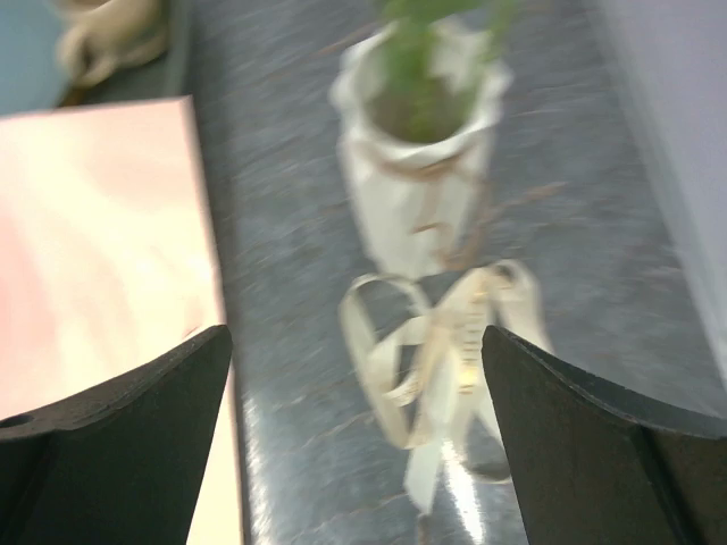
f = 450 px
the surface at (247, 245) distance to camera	0.439 m.
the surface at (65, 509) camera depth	0.066 m.
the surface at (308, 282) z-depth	0.425 m.
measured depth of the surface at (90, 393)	0.088 m.
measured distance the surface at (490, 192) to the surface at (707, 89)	0.208 m.
